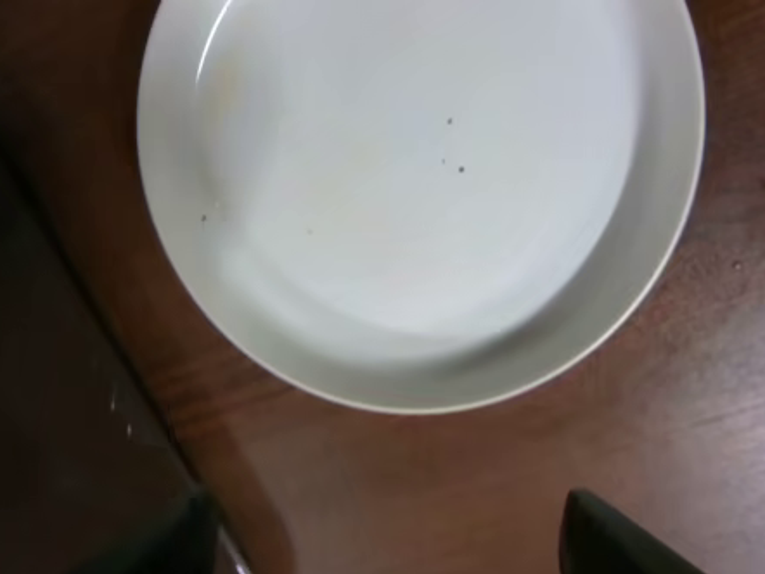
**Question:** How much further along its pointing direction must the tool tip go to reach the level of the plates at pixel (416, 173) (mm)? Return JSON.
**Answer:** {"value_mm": 148}

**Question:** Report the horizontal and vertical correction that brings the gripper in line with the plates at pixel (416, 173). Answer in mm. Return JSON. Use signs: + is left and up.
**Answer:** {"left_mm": -11, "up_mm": 29}

